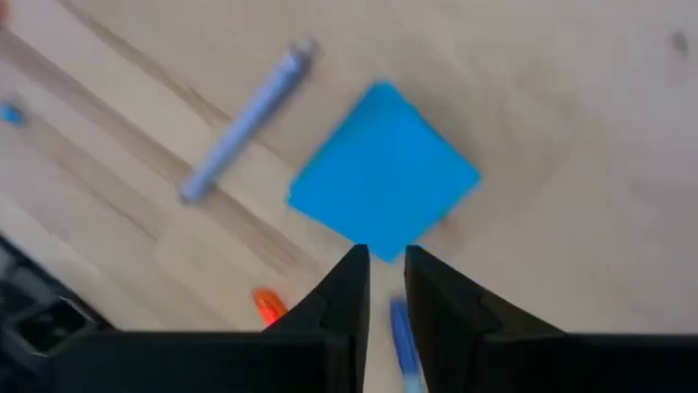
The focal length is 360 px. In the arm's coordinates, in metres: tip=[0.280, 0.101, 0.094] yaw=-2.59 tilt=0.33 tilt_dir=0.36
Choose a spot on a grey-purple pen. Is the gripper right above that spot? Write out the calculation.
Grey-purple pen: pixel (247, 119)
Going straight down, the gripper lands at: (423, 190)
Error right in the picture ≈ -0.111 m
Error up in the picture ≈ 0.032 m
Picture right, in the arm's axes = (cos(yaw), sin(yaw)) = (cos(-2.59), sin(-2.59)) = (-0.852, -0.524)
Picture up, in the arm's axes = (-sin(yaw), cos(yaw)) = (0.524, -0.852)
Move = error right × picture right + error up × picture up = -0.111 × (-0.852, -0.524) + 0.032 × (0.524, -0.852) = (0.111, 0.031) m
Target = tip + move = (0.280, 0.101) + (0.111, 0.031) = (0.391, 0.132) m
Length of the move = √(0.111² + 0.031²) = 0.115 m
Lined up (within 0.02 m)? 0.115 ≥ 0.02, so no
